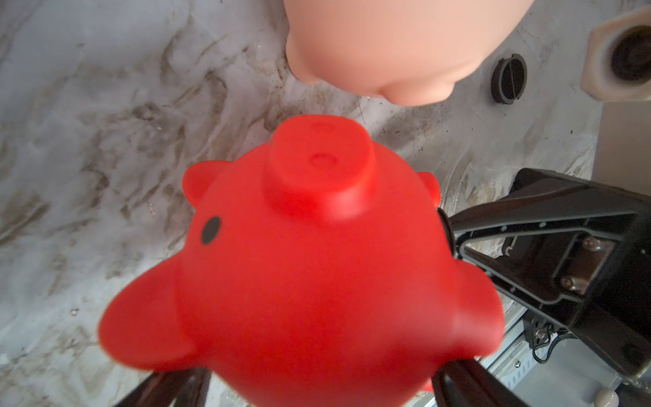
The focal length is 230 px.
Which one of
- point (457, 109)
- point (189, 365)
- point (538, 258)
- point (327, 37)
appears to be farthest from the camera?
point (457, 109)

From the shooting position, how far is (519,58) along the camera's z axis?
186mm

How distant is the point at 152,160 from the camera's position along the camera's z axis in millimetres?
117

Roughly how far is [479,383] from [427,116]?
161 millimetres

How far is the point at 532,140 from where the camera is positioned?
0.227 metres

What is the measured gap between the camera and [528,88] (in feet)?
0.685

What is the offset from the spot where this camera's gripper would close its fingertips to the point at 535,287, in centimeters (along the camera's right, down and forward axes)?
(11.4, -1.2, 2.7)

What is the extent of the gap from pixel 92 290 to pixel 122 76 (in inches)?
4.04

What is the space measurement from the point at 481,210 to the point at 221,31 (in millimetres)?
162

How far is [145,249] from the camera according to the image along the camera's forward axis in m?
0.125

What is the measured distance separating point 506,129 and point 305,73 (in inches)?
7.80

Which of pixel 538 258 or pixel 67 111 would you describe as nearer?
pixel 67 111

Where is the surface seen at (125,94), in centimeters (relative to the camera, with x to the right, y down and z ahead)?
(-9.2, -5.2, 10.8)

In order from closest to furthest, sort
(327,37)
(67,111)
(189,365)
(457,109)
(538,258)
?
(189,365), (327,37), (67,111), (538,258), (457,109)

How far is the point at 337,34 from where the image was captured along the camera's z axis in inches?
3.09

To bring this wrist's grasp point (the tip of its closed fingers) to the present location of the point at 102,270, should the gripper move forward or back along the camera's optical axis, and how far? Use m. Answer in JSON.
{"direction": "forward", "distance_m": 0.025}

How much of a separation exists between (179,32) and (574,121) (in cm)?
36.6

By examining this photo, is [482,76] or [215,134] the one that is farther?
[482,76]

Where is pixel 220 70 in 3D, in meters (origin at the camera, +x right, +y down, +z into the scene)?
(-0.053, -0.069, 0.120)

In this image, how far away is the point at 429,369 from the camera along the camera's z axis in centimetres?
6.3

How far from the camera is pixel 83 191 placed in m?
0.110

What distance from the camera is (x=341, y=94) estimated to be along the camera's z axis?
14.6 centimetres

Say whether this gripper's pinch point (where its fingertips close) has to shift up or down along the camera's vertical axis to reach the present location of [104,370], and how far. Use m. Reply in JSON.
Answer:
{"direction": "down", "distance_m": 0.035}

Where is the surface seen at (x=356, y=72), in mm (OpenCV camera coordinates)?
(13, -49, 86)

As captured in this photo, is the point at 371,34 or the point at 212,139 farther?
the point at 212,139

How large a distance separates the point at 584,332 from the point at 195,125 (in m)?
0.221

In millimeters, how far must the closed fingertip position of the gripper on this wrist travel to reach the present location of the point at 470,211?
100
